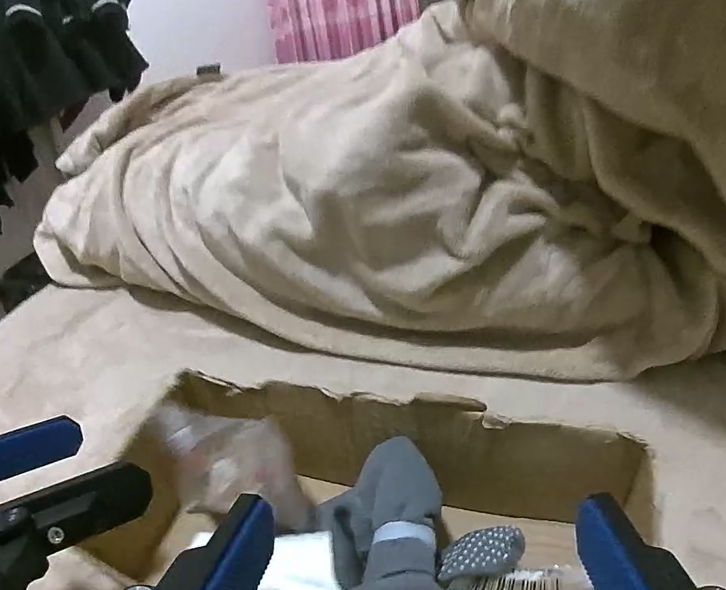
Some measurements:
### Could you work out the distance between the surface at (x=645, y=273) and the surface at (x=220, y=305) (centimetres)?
37.1 centimetres.

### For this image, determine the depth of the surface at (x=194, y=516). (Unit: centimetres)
26.1 centimetres.

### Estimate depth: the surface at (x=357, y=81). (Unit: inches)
21.4 inches.

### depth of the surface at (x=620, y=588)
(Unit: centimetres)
7.4 centimetres.

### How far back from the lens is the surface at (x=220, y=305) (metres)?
0.465 metres.

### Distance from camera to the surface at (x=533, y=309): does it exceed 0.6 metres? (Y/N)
N.

